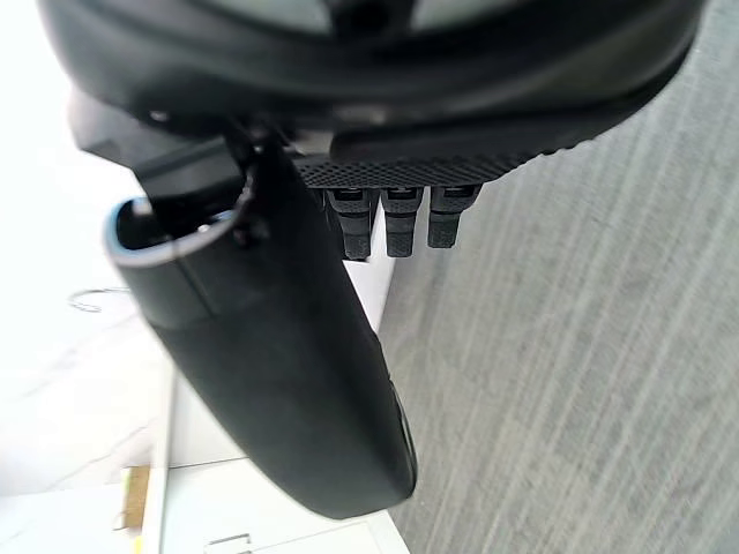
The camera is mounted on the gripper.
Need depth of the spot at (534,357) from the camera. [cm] 78.5 centimeters
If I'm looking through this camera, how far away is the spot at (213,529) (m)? 1.034 meters
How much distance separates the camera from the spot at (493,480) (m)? 0.859 meters
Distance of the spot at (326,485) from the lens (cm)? 6.3 centimeters
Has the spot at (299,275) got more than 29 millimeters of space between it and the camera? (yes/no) yes
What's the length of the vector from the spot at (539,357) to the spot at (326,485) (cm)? 81.4 centimeters
